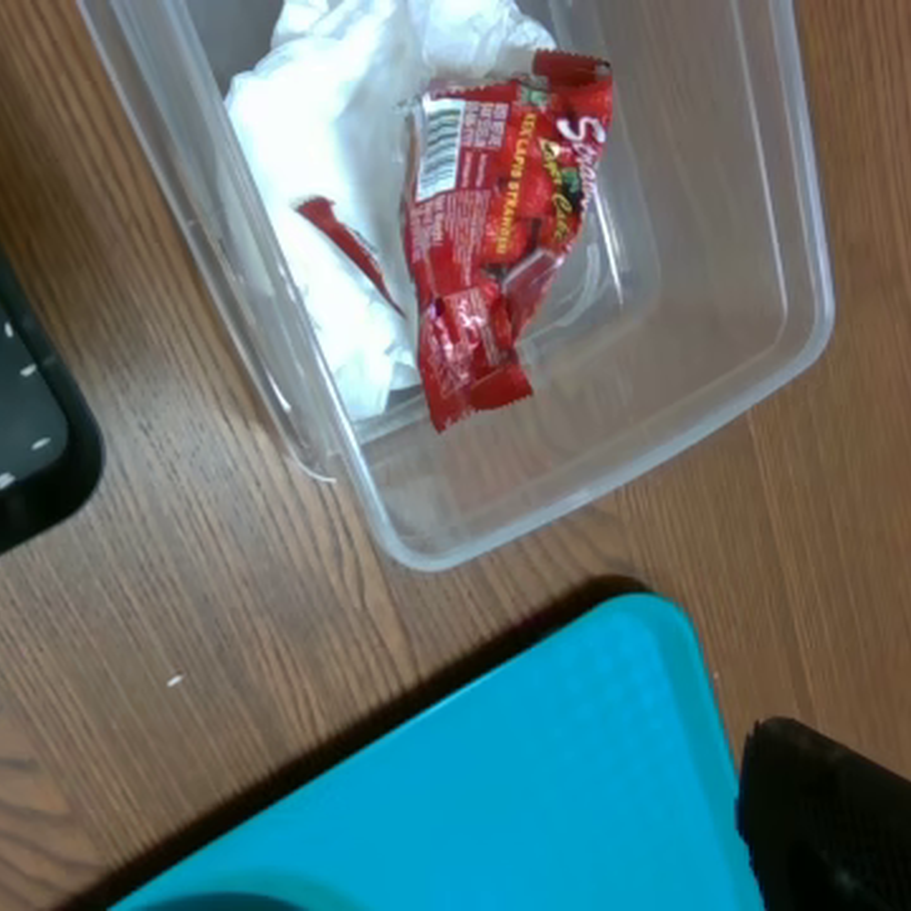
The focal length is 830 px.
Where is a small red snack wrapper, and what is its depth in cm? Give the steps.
Pixel: (509, 137)
Edge pixels: (479, 408), (516, 78)
Apparent size = √((516 - 479)² + (408 - 78)²) = 332 px
Physical size ≈ 11.3 cm
Depth = focal length · physical size / apparent size = 830 · 11.3 / 332 = 28.2 cm
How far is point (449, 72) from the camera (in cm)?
25.8
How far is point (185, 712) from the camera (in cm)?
34.6
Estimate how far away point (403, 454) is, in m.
0.326
